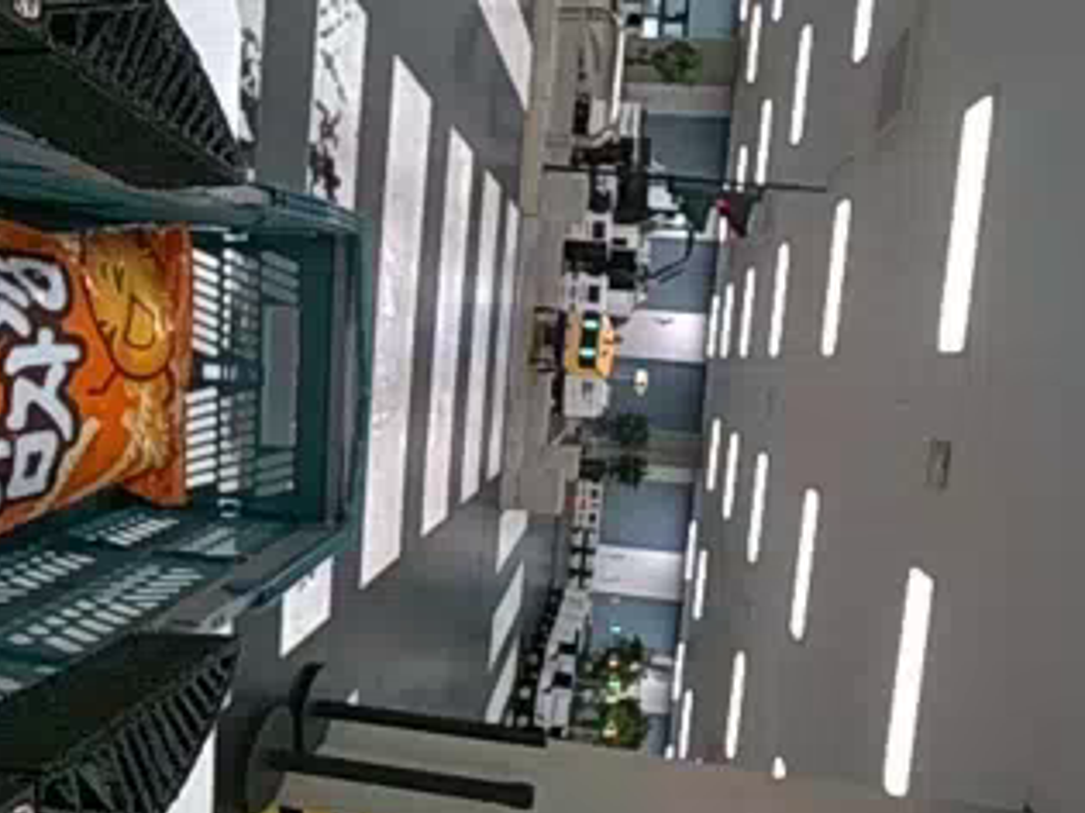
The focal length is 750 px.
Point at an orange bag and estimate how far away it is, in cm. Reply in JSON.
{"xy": [70, 370], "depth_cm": 33.6}
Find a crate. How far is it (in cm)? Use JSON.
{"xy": [118, 566], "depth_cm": 37.7}
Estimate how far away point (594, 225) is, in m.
8.955
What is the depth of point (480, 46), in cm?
442.0
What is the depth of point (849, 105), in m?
6.227
